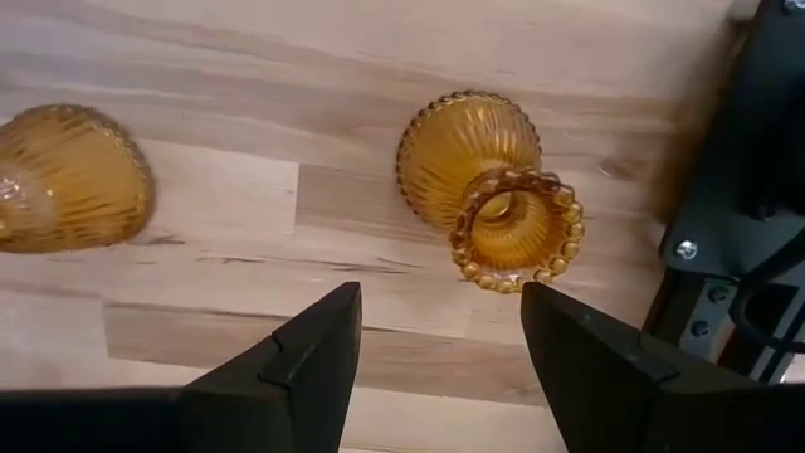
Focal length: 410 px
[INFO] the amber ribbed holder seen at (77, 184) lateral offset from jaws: left by 14.9 cm
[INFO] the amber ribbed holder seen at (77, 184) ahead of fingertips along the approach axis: 6.6 cm
